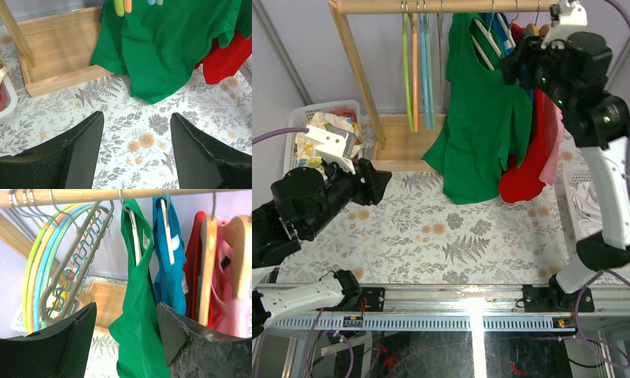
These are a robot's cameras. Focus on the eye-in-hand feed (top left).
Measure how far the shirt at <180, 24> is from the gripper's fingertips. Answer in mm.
407 millimeters
